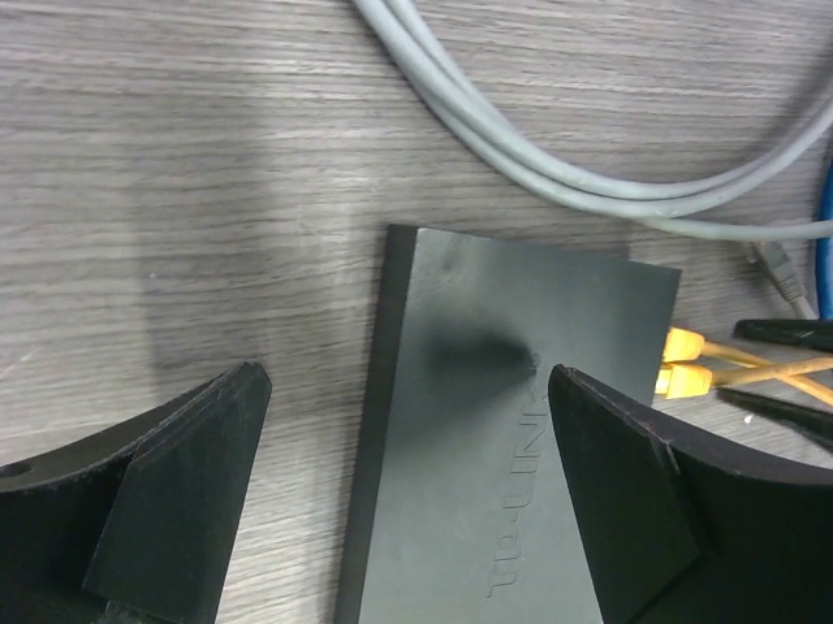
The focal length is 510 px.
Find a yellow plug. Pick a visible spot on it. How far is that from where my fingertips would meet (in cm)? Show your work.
Where the fingertips would meet: at (406, 377), depth ≈ 14.9 cm
Yellow plug: at (681, 380), depth ≈ 19.4 cm
Forward = object depth - fingertip depth = 19.4 - 14.9 = 4.5 cm
Right of the fingertips ≈ 10.4 cm
Down from the fingertips ≈ 0.7 cm
Straight-line distance = sqrt(forward^2 + right^2 + down^2) = sqrt(4.5^2 + 10.4^2 + 0.7^2) = 11.4 cm
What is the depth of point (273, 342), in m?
0.153
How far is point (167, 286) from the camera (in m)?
0.139
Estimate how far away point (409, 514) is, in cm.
15.2
